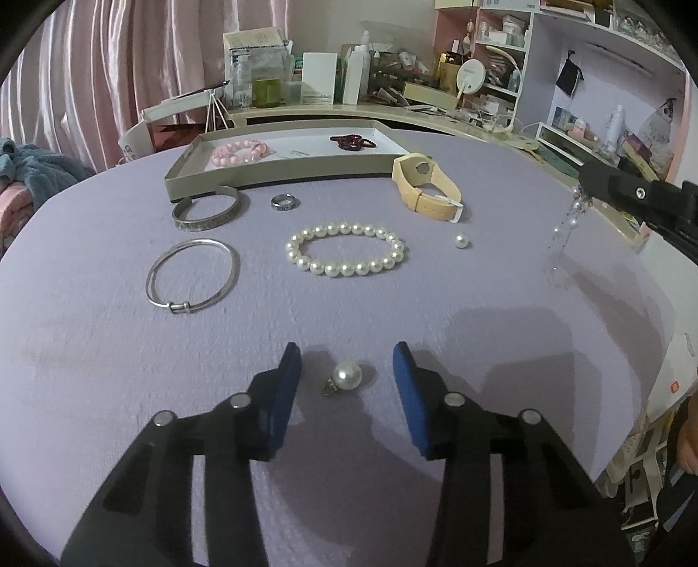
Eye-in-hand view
which is deeper the spot at pixel <265, 236> or the spot at pixel <323, 64>
Answer:
the spot at pixel <323, 64>
dist the spot at pixel <323, 64> to the spot at pixel <208, 362>? No need to be exact.
Answer:
35 in
Distance of the spot at pixel <248, 370> from the lens? No need to be exact.
Answer:
5 in
Can you measure the spot at pixel <429, 343> to the spot at pixel <311, 198>? No need to be exact.
Answer:
7 in
Looking at this photo, what's the depth of the spot at pixel <429, 343>? No need to be exact.
Answer:
6 in
I need to know if the spot at pixel <348, 244> is closer than 4 in to the camera. Answer yes or no.
Answer:
no
What's the range from the camera to the spot at pixel <208, 362>? No need to be exact.
Answer:
5 in
